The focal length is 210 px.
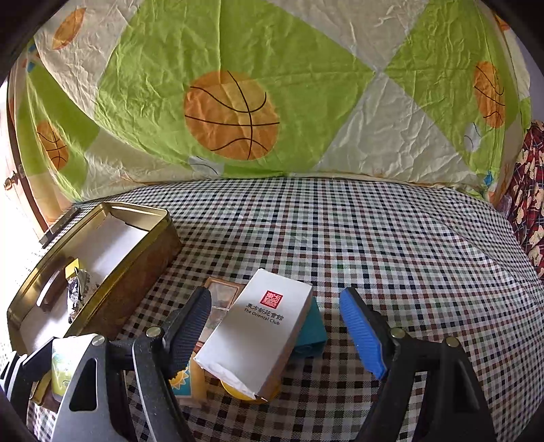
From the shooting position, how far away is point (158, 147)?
328 mm

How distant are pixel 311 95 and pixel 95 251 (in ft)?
1.344

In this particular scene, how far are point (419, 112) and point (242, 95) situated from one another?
30.0 centimetres

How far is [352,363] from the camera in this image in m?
0.133

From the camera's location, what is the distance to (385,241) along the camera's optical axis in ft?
0.786

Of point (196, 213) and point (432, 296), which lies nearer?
point (432, 296)

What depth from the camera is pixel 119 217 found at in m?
0.284

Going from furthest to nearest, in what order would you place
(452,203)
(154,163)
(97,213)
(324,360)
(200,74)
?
(154,163) > (452,203) > (97,213) > (200,74) > (324,360)

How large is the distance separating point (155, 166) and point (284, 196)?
0.275 metres

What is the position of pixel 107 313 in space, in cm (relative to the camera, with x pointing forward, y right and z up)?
(13.9, -15.7, -7.4)

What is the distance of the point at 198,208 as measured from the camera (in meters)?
0.318

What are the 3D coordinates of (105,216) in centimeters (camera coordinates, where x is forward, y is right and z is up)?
(28.2, -30.2, 3.2)

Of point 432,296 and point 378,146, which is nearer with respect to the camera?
point 432,296

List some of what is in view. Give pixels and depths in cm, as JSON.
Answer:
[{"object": "teal block", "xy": [311, 326], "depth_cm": 13.2}, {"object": "sun-printed card", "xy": [184, 381], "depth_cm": 10.2}, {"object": "basketball-print sheet", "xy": [272, 102], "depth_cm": 27.1}, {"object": "white carton", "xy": [258, 333], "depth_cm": 10.6}]

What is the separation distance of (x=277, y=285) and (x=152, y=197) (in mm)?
358

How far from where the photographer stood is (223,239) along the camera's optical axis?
0.844 ft

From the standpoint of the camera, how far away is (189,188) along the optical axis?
37.1 cm

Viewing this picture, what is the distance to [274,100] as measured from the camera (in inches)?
10.60
